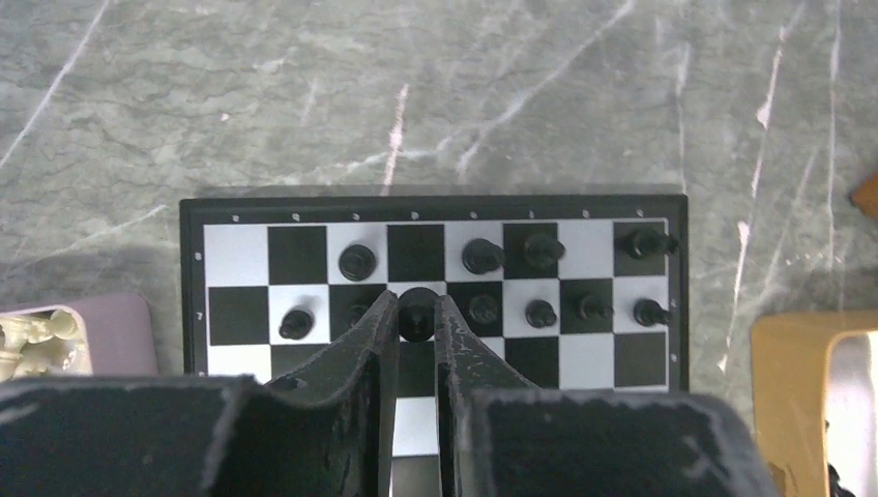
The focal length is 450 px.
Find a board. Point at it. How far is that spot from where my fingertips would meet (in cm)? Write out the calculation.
Where the fingertips would meet: at (419, 304), depth ≈ 14.9 cm
Board: at (263, 245), depth ≈ 23.8 cm
Ahead = object depth - fingertip depth = 23.8 - 14.9 = 8.9 cm
Right of the fingertips ≈ -8.7 cm
Down from the fingertips ≈ -2.0 cm
Straight-line distance = sqrt(ahead^2 + right^2 + down^2) = sqrt(8.9^2 + (-8.7)^2 + (-2.0)^2) = 12.6 cm
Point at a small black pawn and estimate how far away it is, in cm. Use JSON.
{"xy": [650, 316], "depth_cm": 25.0}
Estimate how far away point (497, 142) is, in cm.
26.3
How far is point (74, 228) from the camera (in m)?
0.247
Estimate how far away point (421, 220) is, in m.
0.244
